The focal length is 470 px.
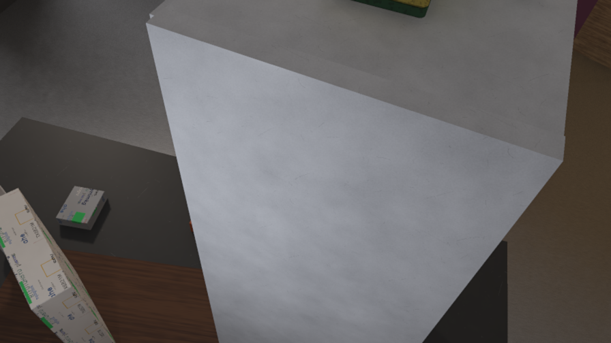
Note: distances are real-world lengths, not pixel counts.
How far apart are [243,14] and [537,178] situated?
0.17 metres

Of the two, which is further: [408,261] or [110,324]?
[110,324]

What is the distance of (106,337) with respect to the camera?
2.513 ft

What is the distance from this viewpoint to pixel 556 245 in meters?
1.80

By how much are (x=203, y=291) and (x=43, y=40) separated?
201.1cm

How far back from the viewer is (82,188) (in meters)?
1.02

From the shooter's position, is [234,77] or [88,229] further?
[88,229]

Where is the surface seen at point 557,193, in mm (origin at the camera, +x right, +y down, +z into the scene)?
(1045, 92, 1957)

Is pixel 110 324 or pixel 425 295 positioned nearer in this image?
pixel 425 295

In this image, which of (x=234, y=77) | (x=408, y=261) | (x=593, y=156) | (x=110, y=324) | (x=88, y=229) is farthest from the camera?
(x=593, y=156)

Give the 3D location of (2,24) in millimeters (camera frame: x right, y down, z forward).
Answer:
(-1545, -749, 2403)

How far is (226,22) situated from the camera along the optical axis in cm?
25.7

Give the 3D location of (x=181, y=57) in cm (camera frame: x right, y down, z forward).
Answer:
(-6.8, -6.3, 26.0)

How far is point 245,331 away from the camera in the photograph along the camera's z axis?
0.57 meters

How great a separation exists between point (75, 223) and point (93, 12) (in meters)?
1.93

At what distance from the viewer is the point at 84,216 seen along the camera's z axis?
980mm

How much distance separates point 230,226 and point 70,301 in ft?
1.27

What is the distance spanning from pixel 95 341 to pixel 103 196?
0.36 m

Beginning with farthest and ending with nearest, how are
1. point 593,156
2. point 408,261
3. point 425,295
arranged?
point 593,156
point 425,295
point 408,261

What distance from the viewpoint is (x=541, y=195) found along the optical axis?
1.94 meters

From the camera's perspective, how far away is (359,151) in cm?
25.8

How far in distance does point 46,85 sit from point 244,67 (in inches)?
88.65

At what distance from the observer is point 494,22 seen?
0.901 ft
